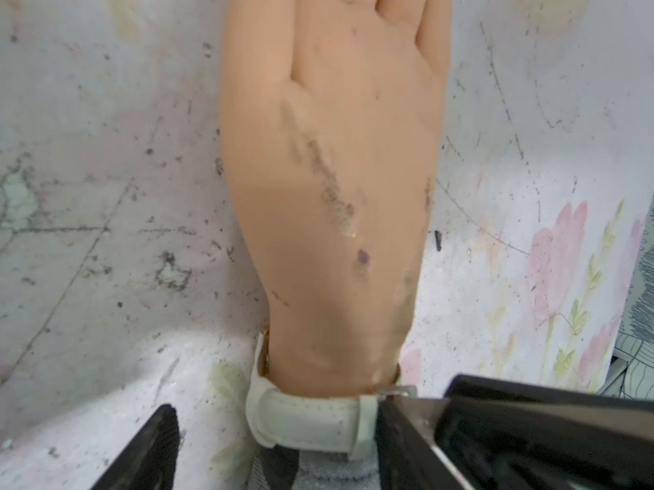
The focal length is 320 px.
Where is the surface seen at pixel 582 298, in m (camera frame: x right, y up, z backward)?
(0.256, -0.051, -0.377)

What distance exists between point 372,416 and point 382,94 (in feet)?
0.282

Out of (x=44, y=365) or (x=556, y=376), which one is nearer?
(x=44, y=365)

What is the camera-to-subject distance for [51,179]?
74 mm

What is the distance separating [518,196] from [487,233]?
0.039 m

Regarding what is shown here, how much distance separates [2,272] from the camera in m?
0.071

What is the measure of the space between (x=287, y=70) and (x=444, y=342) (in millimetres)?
194

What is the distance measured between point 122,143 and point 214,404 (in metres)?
0.095

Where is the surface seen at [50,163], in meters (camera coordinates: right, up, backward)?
(-0.073, 0.020, -0.074)

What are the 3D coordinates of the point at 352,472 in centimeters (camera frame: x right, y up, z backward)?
(0.7, -6.5, -10.1)

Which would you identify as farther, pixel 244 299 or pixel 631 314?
pixel 631 314

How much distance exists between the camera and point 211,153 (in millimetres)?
101

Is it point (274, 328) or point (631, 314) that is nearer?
point (274, 328)

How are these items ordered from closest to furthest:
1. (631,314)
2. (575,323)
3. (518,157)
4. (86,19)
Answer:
(86,19) < (518,157) < (575,323) < (631,314)

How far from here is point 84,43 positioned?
7.3cm

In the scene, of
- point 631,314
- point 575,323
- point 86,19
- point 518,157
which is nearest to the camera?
point 86,19

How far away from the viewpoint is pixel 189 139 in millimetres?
95

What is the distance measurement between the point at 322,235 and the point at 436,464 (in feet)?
0.177

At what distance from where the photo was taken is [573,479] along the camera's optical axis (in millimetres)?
80

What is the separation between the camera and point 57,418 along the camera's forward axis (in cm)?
8.7

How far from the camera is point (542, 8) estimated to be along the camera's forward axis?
21.0 centimetres

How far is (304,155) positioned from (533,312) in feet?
0.973

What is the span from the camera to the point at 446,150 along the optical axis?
0.180 m
